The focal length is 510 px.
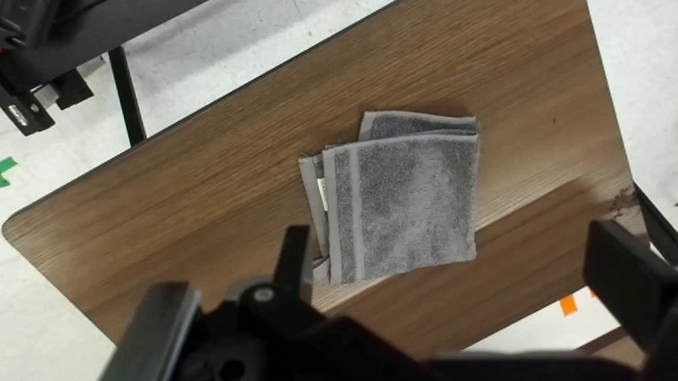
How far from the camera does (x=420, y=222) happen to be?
0.586 meters

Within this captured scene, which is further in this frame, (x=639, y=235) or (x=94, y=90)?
(x=94, y=90)

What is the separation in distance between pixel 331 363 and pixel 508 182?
1.745ft

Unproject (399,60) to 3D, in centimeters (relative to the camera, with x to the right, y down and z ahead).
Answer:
(6.1, -12.9, 50.2)

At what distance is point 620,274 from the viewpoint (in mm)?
140

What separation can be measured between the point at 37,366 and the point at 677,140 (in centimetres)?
186.1

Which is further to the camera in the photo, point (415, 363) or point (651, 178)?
point (651, 178)

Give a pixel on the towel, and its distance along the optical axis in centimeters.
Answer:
(414, 205), 57.4 centimeters

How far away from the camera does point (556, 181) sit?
58.6 cm

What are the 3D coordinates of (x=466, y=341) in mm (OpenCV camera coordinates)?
(171, 204, 677)

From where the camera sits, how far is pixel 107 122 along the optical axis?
1220 mm

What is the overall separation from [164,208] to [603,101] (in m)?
0.487

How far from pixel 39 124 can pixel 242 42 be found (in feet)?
2.472

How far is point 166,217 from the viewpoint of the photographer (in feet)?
1.789

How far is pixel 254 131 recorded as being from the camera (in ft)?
1.704

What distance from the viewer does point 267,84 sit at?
0.500 meters

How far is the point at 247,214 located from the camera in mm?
558
